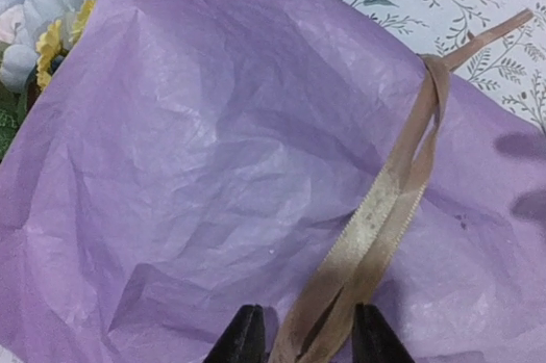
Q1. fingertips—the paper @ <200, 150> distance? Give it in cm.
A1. 6cm.

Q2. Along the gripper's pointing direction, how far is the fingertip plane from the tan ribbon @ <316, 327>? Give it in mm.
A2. 7mm.

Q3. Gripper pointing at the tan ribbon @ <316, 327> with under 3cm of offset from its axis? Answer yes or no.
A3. Yes.

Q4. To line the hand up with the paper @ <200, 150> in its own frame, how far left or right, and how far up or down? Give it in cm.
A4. Left 3cm, up 4cm.

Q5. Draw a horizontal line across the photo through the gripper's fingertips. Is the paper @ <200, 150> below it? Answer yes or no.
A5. No.

